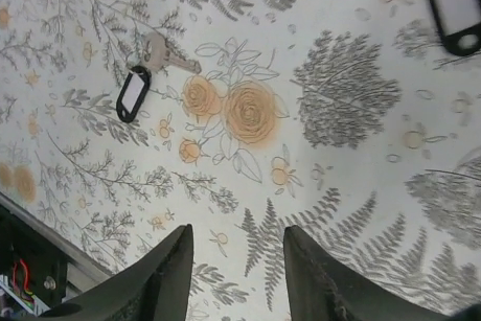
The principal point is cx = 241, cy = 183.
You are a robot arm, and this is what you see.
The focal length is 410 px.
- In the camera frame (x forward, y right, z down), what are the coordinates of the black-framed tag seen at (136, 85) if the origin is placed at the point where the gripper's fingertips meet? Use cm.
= [15.2, -7.6, -9.1]
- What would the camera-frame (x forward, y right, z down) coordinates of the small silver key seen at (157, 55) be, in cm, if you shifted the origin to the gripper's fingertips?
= [13.9, -5.8, -10.8]
